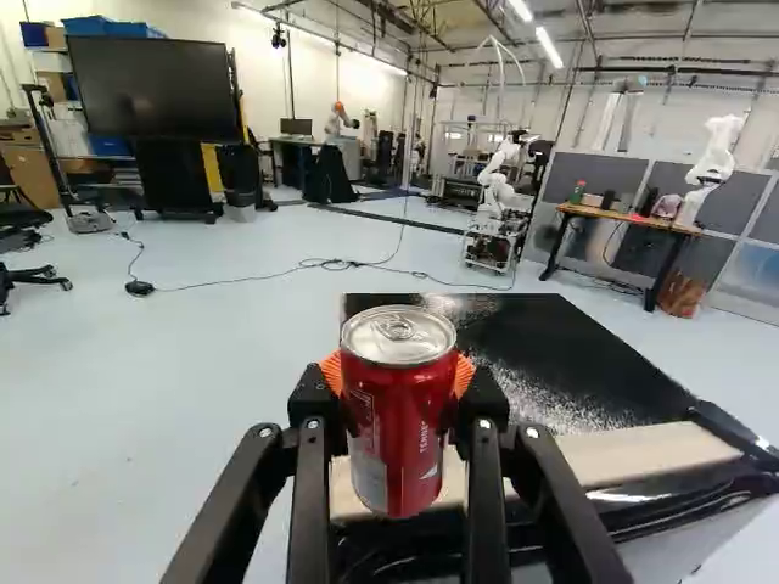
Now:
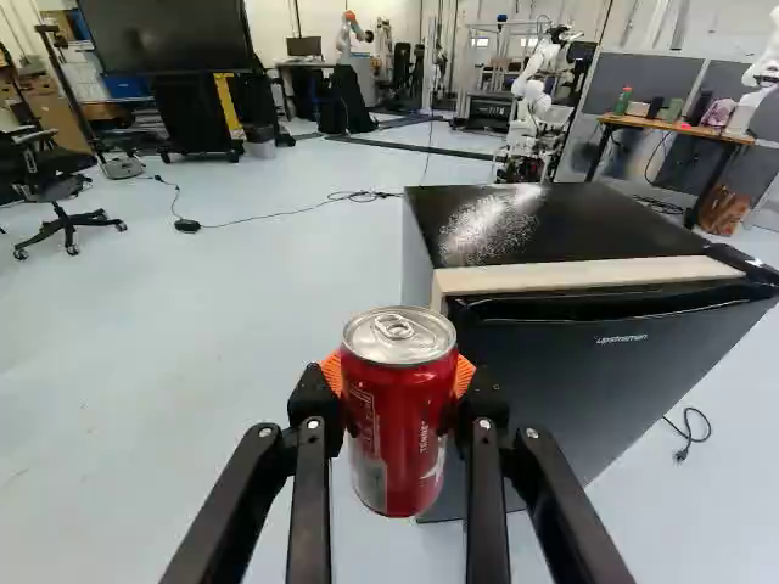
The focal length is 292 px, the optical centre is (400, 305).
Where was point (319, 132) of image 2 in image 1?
[302, 199]
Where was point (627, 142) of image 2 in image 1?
[585, 228]
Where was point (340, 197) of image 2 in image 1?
[311, 264]
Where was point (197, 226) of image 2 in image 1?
[150, 289]
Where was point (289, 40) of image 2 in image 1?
[282, 120]
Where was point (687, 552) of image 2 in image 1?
out of view
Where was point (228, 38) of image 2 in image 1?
[220, 111]
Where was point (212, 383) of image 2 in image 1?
[111, 497]
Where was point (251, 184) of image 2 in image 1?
[222, 246]
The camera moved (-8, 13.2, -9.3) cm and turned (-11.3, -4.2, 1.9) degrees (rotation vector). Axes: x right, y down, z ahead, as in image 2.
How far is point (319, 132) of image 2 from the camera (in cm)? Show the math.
In image 1: (302, 199)
Lens distortion: small
Corrected for the turn = (302, 199) rotated by (11.3, 4.2, -1.9) degrees = (312, 135)
Disparity in x = 312 - 319 = -7 px, too small to triangulate
Depth ≈ 536.9 cm
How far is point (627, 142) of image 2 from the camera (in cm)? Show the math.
In image 1: (585, 228)
Lens distortion: small
Corrected for the turn = (585, 228) rotated by (11.3, 4.2, -1.9) degrees = (629, 148)
Disparity in y = 148 - 142 = 6 px, too small to triangulate
Depth ≈ 280.8 cm
